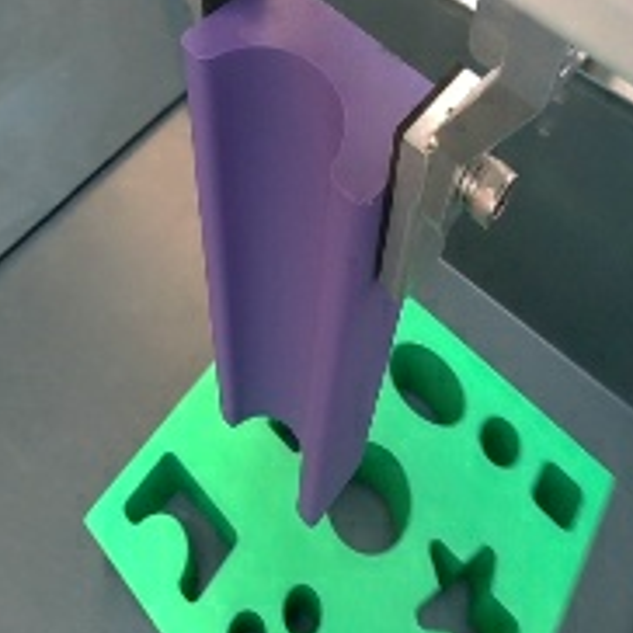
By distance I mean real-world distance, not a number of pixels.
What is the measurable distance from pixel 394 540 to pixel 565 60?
0.310 metres

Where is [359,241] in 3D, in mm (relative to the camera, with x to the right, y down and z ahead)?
(9, -12, 117)

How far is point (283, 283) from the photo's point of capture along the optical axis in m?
0.187

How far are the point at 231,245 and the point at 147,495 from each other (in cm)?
20.7

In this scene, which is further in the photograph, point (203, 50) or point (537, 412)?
point (537, 412)

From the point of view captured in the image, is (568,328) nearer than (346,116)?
No

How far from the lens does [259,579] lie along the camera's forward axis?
12.09 inches

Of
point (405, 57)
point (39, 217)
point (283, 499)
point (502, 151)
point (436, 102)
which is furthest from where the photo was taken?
point (39, 217)

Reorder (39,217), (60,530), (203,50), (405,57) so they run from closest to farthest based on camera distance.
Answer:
1. (203,50)
2. (60,530)
3. (405,57)
4. (39,217)

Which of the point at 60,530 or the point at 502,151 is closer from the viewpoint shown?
the point at 60,530

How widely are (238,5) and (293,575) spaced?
0.241m

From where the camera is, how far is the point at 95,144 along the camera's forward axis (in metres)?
0.484

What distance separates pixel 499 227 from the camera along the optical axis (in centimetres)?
43.0

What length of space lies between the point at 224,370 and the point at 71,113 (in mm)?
349

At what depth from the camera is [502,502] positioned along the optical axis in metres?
0.337

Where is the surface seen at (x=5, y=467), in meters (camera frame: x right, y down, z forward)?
(-0.217, 0.079, 0.370)

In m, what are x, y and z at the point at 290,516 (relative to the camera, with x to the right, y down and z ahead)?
(-0.016, 0.087, 0.323)

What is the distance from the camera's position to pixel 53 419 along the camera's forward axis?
0.388 m

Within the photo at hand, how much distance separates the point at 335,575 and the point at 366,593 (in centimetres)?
1.8

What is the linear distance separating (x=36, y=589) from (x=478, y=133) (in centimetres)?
35.2

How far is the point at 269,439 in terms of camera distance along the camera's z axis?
34.1cm

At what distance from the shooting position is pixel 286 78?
13.3 cm

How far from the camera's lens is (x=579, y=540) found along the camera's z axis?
0.330 meters
